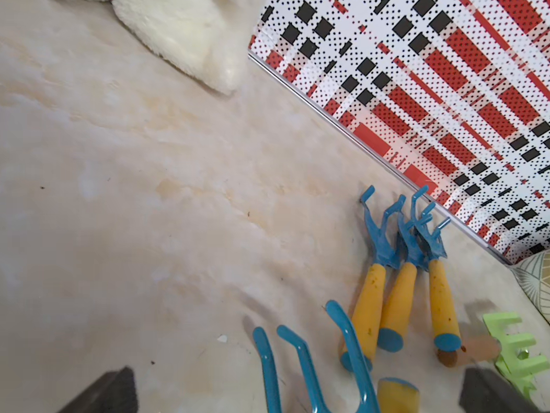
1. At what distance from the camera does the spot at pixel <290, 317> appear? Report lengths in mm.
~280 millimetres
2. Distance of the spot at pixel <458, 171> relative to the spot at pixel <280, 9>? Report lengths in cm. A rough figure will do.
~38 centimetres
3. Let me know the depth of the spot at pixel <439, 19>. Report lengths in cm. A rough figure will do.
~42 centimetres
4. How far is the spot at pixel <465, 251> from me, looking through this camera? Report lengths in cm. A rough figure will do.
~53 centimetres
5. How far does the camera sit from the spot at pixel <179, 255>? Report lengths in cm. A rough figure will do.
~25 centimetres
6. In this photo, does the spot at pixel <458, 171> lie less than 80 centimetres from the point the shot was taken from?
yes
